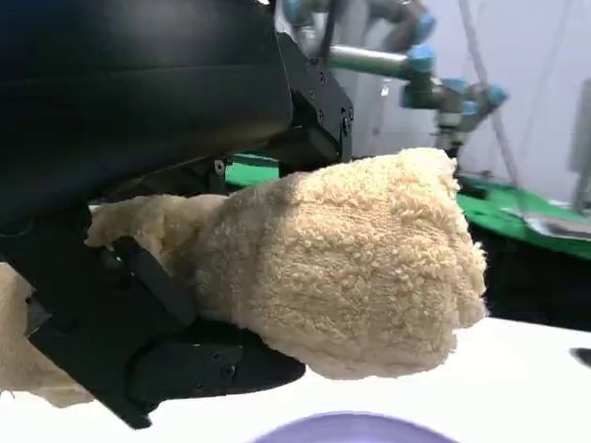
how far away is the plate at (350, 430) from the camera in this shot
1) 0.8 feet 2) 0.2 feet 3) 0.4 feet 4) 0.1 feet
1

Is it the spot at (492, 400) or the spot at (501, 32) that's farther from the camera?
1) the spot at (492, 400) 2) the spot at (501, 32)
2

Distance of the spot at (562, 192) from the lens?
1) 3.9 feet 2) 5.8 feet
2

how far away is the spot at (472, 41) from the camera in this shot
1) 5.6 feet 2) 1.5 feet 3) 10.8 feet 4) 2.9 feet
1

